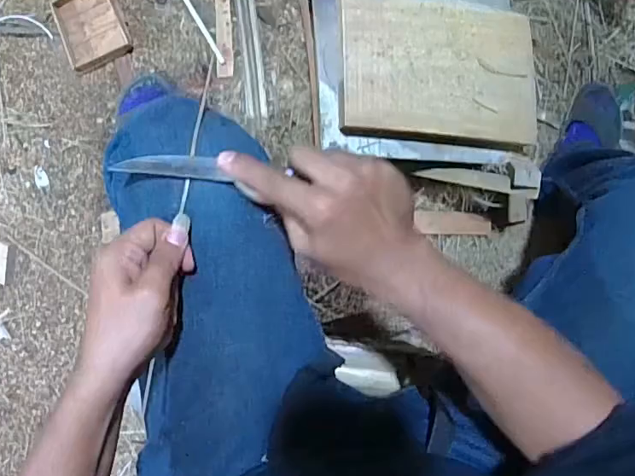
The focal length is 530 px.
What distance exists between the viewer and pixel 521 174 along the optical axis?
0.675 meters

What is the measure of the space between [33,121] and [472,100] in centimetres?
76.3

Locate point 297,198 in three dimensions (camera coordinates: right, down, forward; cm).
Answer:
(-1.3, -2.8, 37.0)

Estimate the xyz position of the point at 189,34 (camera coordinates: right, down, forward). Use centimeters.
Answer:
(-21.7, -37.4, 89.3)

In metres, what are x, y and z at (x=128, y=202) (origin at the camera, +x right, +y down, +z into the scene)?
(-0.155, -0.030, 0.414)

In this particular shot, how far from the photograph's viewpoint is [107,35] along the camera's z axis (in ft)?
2.833

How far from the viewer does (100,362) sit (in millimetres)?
327

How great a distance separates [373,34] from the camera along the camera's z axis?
0.650 metres

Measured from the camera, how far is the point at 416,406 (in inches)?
20.61

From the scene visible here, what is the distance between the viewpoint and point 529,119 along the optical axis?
2.300ft

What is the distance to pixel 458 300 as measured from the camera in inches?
14.88

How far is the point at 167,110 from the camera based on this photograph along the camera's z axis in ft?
1.329

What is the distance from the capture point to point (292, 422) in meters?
0.449

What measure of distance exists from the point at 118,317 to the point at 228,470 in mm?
192
